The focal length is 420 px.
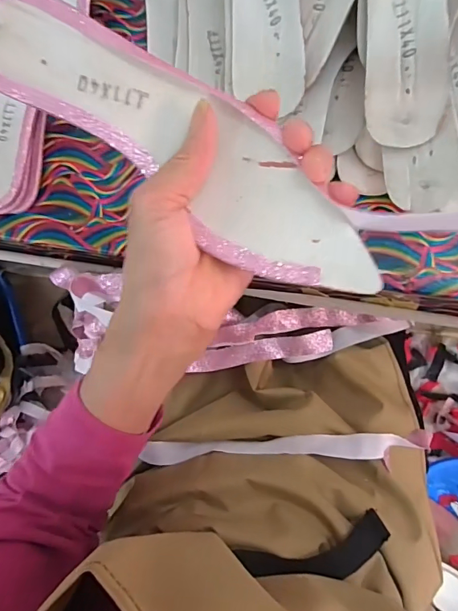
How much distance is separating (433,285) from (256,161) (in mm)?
201

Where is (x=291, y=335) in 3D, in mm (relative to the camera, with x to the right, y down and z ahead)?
(72, 34, 477)

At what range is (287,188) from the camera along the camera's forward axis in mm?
227

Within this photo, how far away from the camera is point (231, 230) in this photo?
0.23 meters

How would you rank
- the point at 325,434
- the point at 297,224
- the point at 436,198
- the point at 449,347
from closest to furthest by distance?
1. the point at 297,224
2. the point at 436,198
3. the point at 325,434
4. the point at 449,347

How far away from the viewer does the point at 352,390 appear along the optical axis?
1.484 ft

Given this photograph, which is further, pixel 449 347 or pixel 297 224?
pixel 449 347

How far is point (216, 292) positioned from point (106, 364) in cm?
8.7

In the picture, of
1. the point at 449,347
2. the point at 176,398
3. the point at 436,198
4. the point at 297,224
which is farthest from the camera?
the point at 449,347

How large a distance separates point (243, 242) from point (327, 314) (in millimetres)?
275

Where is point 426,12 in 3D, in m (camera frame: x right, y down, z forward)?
(0.138, -0.203, 0.288)

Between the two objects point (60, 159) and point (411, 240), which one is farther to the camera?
point (60, 159)

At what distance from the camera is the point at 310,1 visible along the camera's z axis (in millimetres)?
325

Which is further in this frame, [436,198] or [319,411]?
[319,411]

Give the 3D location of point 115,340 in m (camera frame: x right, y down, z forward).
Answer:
(-0.065, 0.020, 0.250)

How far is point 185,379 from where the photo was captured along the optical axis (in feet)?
1.61

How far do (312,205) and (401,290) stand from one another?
168 mm

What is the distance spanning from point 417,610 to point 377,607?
184mm

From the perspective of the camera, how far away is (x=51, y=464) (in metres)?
0.30

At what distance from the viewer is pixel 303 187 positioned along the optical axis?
0.734 feet

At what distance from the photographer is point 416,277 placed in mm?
347

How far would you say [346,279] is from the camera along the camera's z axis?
21.0 centimetres

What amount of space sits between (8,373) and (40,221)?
0.65 m
